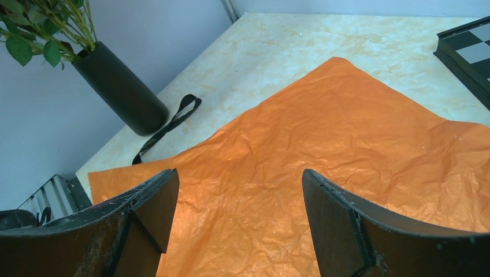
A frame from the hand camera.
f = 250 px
Is the orange paper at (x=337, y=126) located at the right of the gripper, in this picture? True or false?
true
20 in forward along the gripper axis — would that still leave it short of the orange paper? True or false?
false
